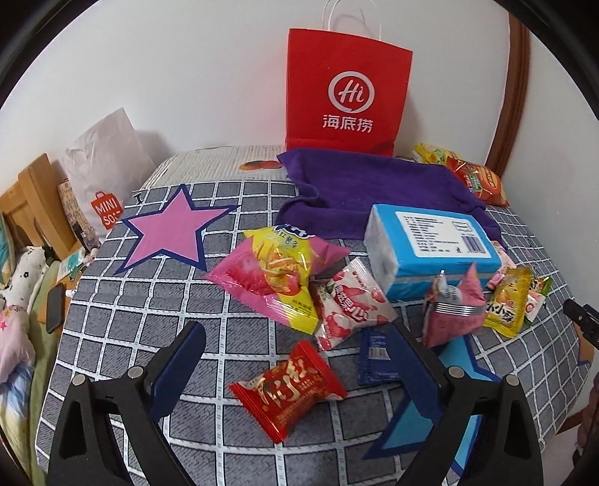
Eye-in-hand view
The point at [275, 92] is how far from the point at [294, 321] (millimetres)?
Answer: 476 mm
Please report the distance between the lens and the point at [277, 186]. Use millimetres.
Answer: 348 mm
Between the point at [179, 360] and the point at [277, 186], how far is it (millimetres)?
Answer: 313 mm
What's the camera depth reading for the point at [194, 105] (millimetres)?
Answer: 401 mm
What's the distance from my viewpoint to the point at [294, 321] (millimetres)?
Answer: 182 mm
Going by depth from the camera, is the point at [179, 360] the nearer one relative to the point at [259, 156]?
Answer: yes
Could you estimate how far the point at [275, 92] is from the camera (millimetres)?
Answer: 407 mm
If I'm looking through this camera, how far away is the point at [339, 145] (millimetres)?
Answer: 406 mm
